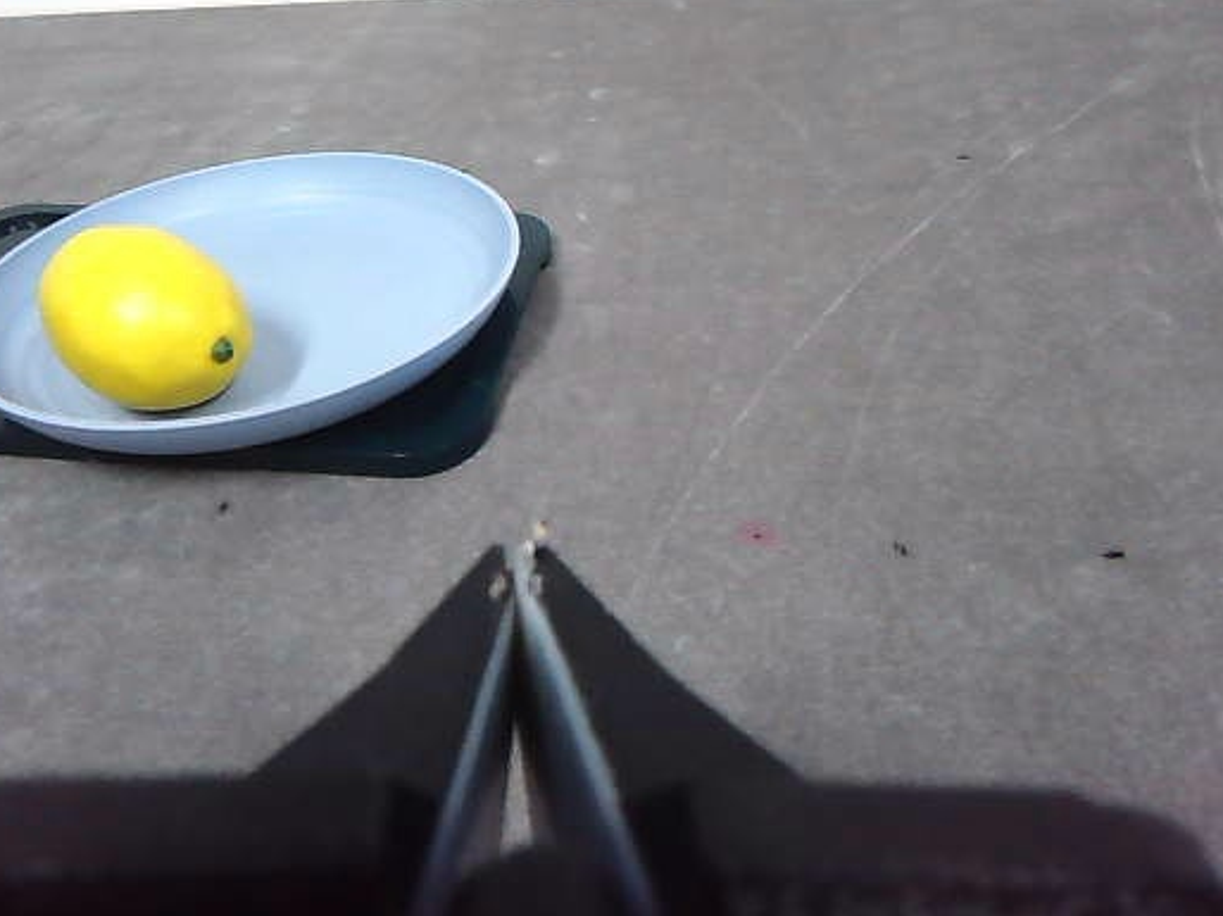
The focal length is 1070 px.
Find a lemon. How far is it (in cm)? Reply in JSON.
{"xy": [143, 310], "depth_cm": 32.8}
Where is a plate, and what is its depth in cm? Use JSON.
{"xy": [369, 262], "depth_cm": 42.3}
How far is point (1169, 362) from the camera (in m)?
0.34
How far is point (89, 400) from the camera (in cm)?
36.2
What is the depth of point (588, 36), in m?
0.66
